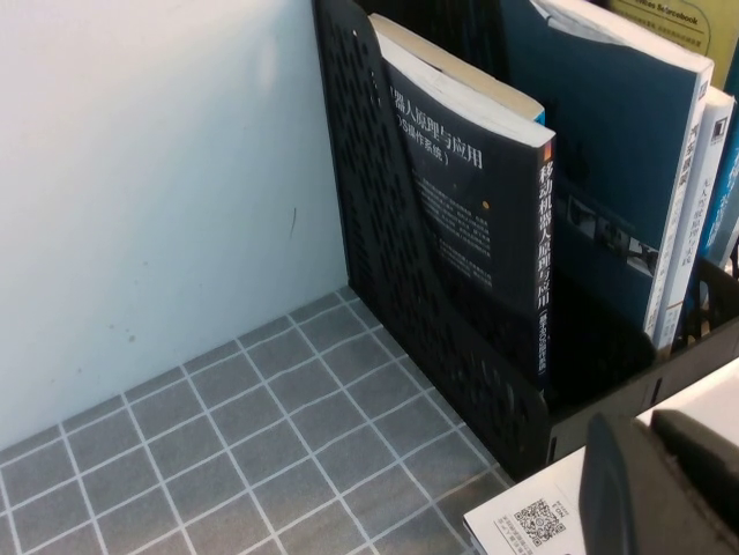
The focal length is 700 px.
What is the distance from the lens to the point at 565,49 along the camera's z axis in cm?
39.4

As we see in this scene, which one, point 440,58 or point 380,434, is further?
point 380,434

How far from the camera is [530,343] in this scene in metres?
0.43

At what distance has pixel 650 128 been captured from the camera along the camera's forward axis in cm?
36.1

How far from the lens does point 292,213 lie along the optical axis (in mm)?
586

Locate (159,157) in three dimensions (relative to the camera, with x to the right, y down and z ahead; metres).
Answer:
(-0.145, -0.091, 0.494)

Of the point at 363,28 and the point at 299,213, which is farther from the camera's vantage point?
the point at 299,213

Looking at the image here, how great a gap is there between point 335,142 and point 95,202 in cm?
18.3

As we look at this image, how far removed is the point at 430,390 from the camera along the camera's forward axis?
0.56 metres

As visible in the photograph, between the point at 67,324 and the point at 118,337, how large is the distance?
0.04m

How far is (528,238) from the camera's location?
14.61 inches

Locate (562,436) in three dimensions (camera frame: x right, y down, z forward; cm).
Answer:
(12.0, 9.1, 42.4)

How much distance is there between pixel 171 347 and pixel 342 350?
0.14m

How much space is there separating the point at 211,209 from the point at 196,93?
93mm

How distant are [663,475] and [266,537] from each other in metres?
0.43

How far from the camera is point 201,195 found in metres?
0.53

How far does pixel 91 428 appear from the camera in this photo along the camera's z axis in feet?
1.84

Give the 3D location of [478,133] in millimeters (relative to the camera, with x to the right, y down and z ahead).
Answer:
(58, -78, 357)

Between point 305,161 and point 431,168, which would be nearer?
point 431,168

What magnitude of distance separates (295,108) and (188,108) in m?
0.08

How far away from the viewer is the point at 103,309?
0.53 meters
